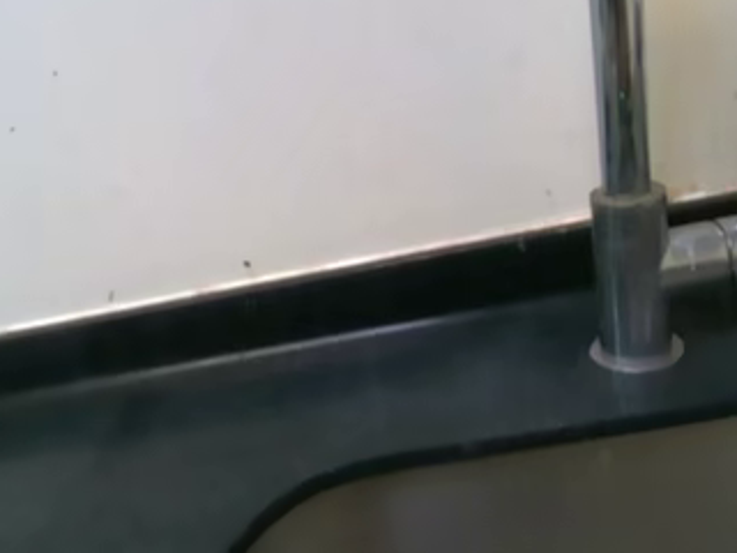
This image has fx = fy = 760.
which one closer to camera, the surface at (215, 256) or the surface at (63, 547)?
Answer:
The surface at (63, 547).
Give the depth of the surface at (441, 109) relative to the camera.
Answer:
~465 mm.
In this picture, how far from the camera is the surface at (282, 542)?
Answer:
~355 mm.
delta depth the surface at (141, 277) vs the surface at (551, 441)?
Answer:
~138 mm.
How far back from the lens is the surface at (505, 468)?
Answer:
~369 mm.
